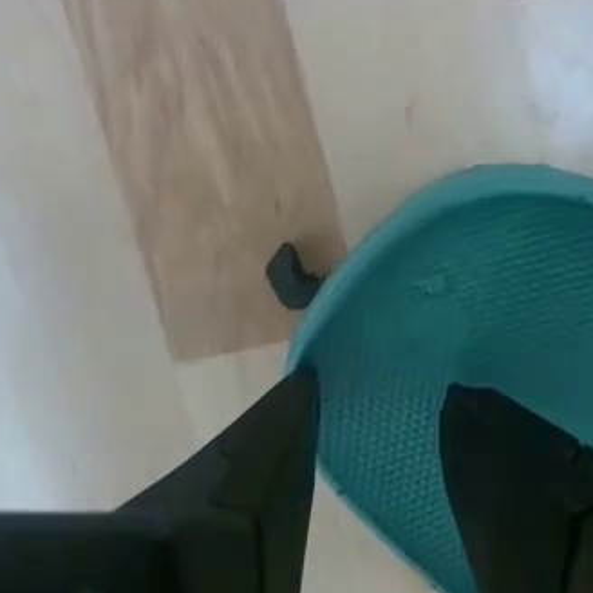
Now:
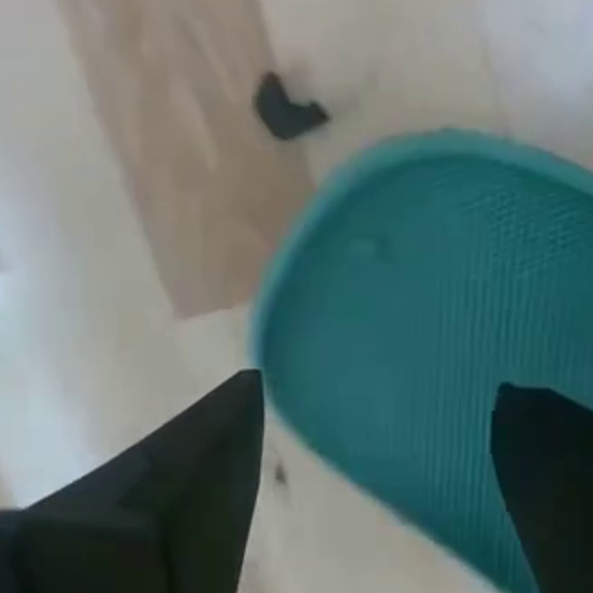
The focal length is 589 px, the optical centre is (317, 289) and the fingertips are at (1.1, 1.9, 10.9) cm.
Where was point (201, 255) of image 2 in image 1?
[211, 293]
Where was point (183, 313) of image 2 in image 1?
[184, 356]
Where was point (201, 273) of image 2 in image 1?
[207, 317]
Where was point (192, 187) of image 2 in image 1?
[203, 219]
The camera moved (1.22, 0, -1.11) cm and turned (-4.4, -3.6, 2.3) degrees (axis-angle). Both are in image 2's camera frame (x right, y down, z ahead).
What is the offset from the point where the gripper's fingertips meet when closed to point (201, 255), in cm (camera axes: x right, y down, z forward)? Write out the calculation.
In image 1: (211, 293)
Lens distortion: small
Corrected for the turn = (211, 293) rotated by (4.4, 3.6, -2.3) degrees = (248, 251)
Shift in x = 248 - 201 = 47 px
Pixels from centre = 248 - 317 = -69 px
Depth = (focal length * move right - pixels from centre * move ahead) / shift = (589 * 1.22 - (-69) * (-1.11)) / 47 = (718.58 - 76.59) / 47 = 641.99 / 47 = 13.7 cm
Right of the camera = (x - centre x) * depth / focal length = (201 - 317) * 13.7 / 589 = -2.7 cm
Down from the camera = (y - centre y) * depth / focal length = (255 - 289) * 13.7 / 589 = -0.8 cm
From the fingertips = (right, down, depth) - fingertips = (-2.7, -0.8, 13.7) - (1.1, 1.9, 10.9) = (-3.8, -2.7, 2.8) cm
Is that point where the fingertips would close? no
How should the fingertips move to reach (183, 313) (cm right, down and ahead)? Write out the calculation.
In image 1: (184, 356)
Lens distortion: small
Corrected for the turn = (184, 356) rotated by (4.4, 3.6, -2.3) degrees = (225, 314)
Shift in x = 225 - 183 = 42 px
Pixels from centre = 225 - 317 = -92 px
Depth = (focal length * move right - pixels from centre * move ahead) / shift = (589 * 1.22 - (-92) * (-1.11)) / 42 = (718.58 - 102.12) / 42 = 616.46 / 42 = 14.7 cm
Right of the camera = (x - centre x) * depth / focal length = (183 - 317) * 14.7 / 589 = -3.3 cm
Down from the camera = (y - centre y) * depth / focal length = (313 - 289) * 14.7 / 589 = 0.6 cm
From the fingertips = (right, down, depth) - fingertips = (-3.3, 0.6, 14.7) - (1.1, 1.9, 10.9) = (-4.4, -1.3, 3.8) cm
Is that point where the fingertips would close? no
